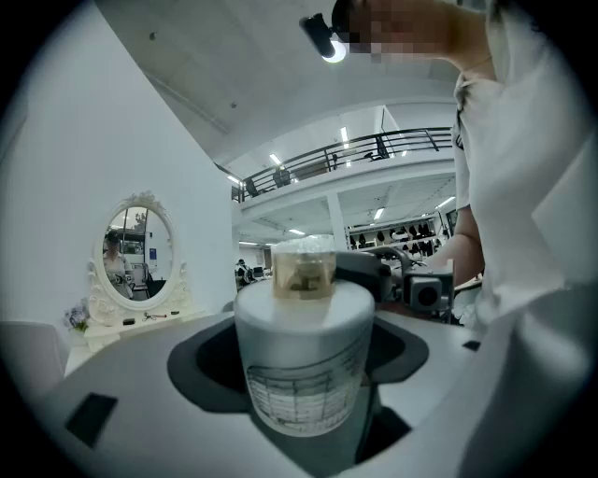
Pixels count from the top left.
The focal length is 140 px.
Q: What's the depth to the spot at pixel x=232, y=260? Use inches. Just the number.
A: 49.8
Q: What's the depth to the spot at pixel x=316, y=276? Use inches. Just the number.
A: 3.1
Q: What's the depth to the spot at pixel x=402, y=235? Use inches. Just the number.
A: 97.1
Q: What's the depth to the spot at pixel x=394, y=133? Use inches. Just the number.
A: 102.3
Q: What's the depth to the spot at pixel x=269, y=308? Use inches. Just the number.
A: 2.9
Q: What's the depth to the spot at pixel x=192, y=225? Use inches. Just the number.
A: 35.7
